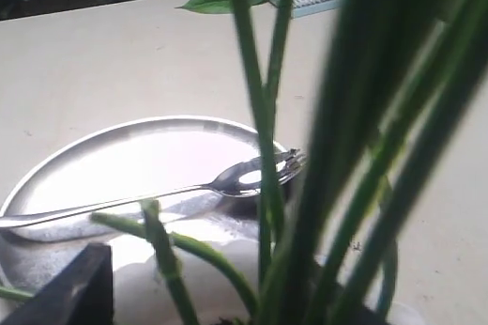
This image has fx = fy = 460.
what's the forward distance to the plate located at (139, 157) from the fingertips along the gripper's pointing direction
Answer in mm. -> The plate located at (139, 157) lies ahead of the gripper tips, along the gripper axis, by 263 millimetres.
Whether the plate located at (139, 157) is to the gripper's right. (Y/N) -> N.
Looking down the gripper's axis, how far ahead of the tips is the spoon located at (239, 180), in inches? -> The remaining forward travel before the fingers are even with the spoon located at (239, 180) is 8.0 inches.
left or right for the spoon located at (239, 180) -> Measured against the claw, the spoon located at (239, 180) lies right.
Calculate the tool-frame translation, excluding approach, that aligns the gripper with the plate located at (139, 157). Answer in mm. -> To line the gripper up with the plate located at (139, 157) in its own frame, it should move 44 millimetres left and 66 millimetres down.
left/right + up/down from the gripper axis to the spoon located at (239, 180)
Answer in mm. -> The in-plane displacement from the gripper axis to the spoon located at (239, 180) amounts to 35 millimetres right and 62 millimetres down.
